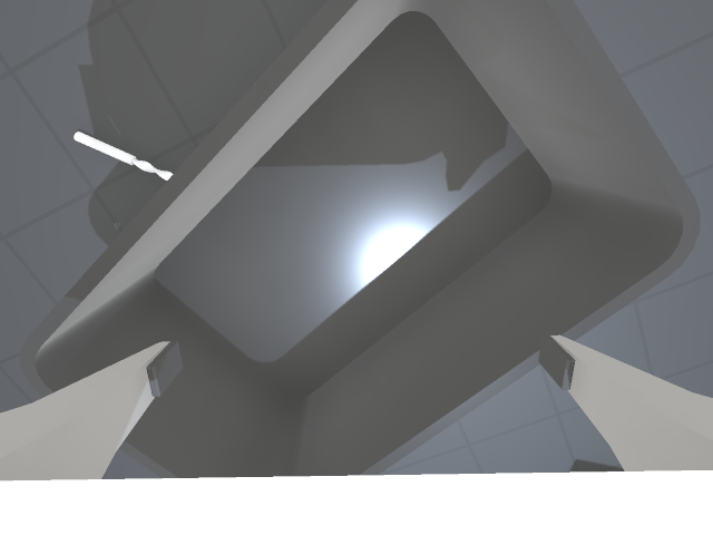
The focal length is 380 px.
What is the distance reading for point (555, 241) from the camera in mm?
157

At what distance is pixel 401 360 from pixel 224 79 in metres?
0.15

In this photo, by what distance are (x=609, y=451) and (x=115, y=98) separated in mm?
333

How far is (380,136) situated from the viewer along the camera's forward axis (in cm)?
17.1

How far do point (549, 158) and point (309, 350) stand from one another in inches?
5.86

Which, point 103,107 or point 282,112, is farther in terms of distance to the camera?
point 103,107

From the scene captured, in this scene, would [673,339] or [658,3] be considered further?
[673,339]

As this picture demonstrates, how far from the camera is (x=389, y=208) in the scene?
0.597 ft

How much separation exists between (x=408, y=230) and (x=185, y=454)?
0.13m

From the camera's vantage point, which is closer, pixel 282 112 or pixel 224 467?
pixel 282 112

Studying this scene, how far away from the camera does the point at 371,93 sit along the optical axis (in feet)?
0.54

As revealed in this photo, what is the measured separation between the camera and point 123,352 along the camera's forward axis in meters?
0.16

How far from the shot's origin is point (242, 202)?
181 millimetres

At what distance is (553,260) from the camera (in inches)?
5.85

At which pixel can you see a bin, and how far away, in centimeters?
[378,240], 18.7 centimeters

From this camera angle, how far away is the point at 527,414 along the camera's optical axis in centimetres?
22.8

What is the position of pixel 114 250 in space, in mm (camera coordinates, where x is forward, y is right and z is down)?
(109, -69, -5)

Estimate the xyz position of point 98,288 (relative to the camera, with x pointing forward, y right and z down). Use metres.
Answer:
(0.118, -0.080, 0.006)
